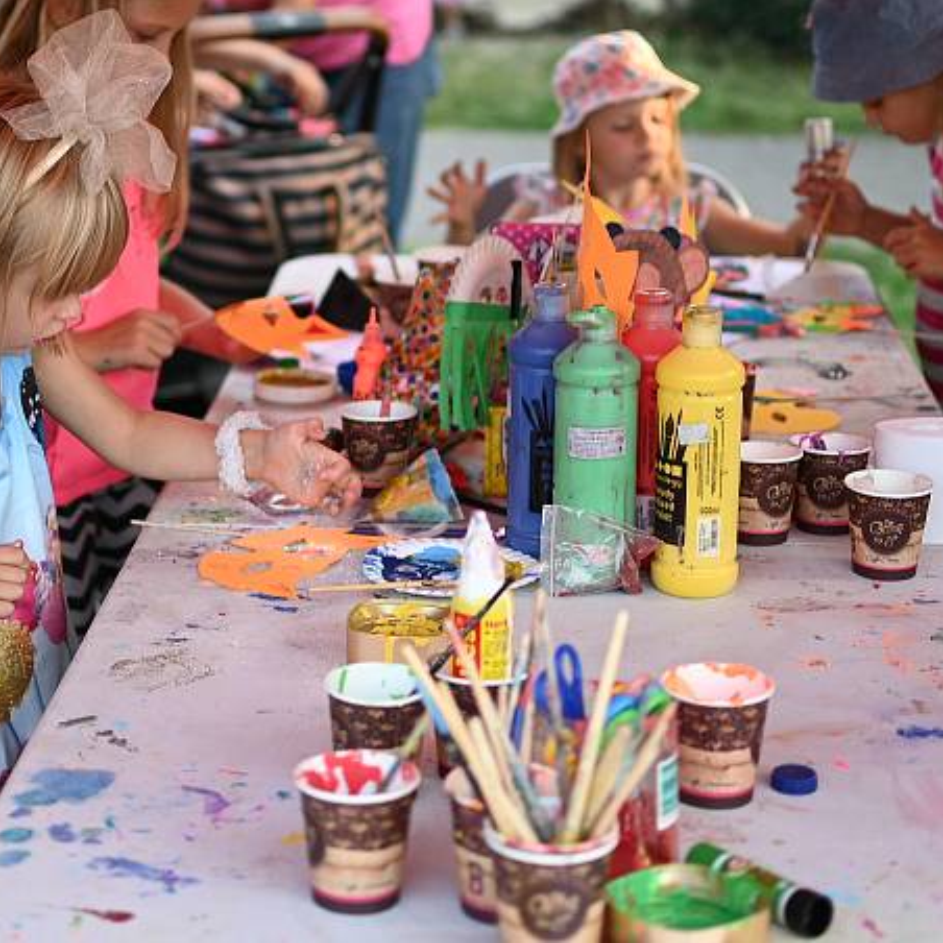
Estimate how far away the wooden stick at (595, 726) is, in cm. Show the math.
Edges: (618, 613), (572, 841)
Real size ≈ 15.8 cm
Size in the image = sqrt((618 - 572)^2 + (841 - 613)^2) = 233 px
Focal length ≈ 2140 px
Distance from the camera = focal length * real size / size in the image = 2140 * 15.8 / 233 = 145.1 cm
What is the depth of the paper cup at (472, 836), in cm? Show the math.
Edges: (460, 767), (480, 921)
Real size ≈ 11.2 cm
Size in the image = sqrt((480 - 460)^2 + (921 - 767)^2) = 155 px
Distance from the camera = focal length * real size / size in the image = 2140 * 11.2 / 155 = 154.6 cm
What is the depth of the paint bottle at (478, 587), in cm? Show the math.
Edges: (482, 511), (482, 682)
Real size ≈ 14.5 cm
Size in the image = 682 - 511 = 171 px
Distance from the camera = focal length * real size / size in the image = 2140 * 14.5 / 171 = 181.5 cm
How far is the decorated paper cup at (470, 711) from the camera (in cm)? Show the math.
Edges: (445, 673), (446, 767)
Real size ≈ 7.8 cm
Size in the image = sqrt((446 - 445)^2 + (767 - 673)^2) = 94 px
Distance from the camera = focal length * real size / size in the image = 2140 * 7.8 / 94 = 177.6 cm
